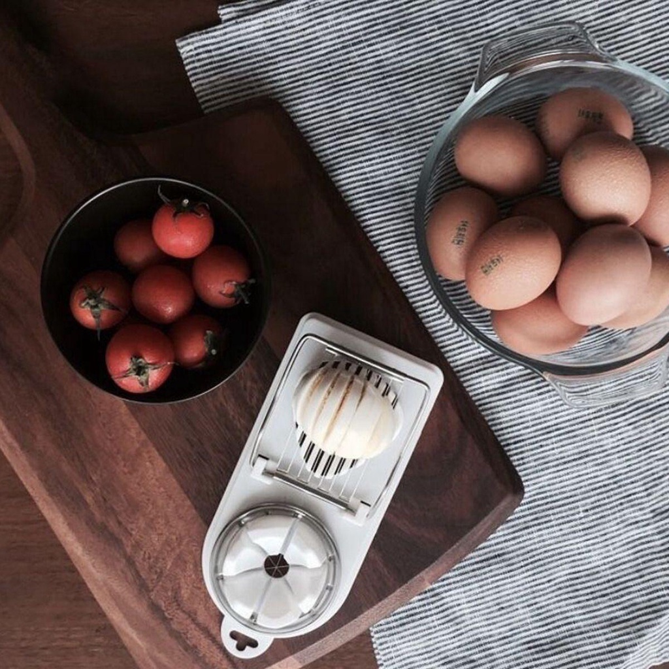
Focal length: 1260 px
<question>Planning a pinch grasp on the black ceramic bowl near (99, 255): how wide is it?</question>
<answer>12.8 cm</answer>
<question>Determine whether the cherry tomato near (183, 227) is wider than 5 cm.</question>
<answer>no</answer>
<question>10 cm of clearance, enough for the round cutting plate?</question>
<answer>yes</answer>
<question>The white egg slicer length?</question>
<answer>20.6 cm</answer>
